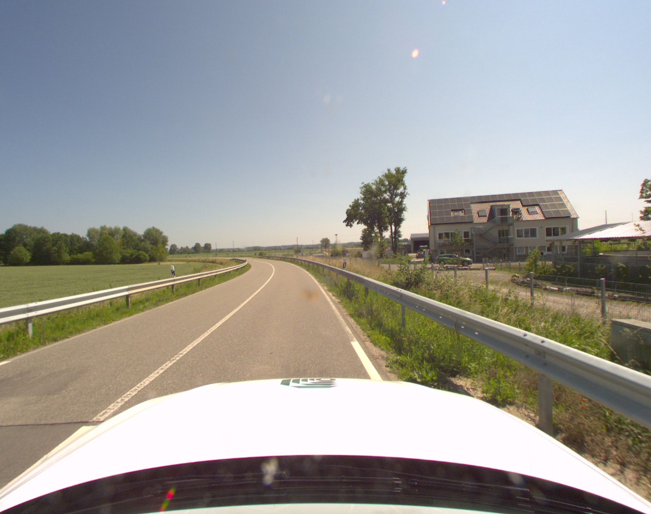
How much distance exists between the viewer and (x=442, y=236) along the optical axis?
5179cm

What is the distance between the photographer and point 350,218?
71.8m

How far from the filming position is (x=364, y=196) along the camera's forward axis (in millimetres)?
68273

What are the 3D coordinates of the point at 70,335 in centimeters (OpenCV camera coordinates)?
(-567, 171, 717)

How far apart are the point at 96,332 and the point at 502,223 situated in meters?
60.4

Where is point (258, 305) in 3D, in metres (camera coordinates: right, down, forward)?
(-2.14, 1.50, 10.60)

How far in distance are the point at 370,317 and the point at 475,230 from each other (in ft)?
165

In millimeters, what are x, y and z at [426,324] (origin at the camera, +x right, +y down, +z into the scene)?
(1803, 1190, 6247)

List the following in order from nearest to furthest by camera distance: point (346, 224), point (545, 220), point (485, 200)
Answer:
point (545, 220)
point (485, 200)
point (346, 224)

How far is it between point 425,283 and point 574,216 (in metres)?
48.6

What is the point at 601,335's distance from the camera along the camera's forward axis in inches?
190

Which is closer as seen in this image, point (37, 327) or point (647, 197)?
point (37, 327)

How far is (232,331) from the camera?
6.89 metres

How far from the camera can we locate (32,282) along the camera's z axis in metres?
37.9

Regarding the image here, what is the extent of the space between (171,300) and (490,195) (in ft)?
183

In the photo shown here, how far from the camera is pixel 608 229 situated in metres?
21.0

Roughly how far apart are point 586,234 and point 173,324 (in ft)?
77.8

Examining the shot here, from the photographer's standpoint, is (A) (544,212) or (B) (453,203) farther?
(B) (453,203)

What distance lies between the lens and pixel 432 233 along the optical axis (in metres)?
54.6

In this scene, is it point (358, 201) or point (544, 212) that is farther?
point (358, 201)

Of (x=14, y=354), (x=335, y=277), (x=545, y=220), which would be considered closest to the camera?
(x=14, y=354)

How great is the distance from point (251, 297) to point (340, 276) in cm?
699

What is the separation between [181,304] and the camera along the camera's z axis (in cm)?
1167
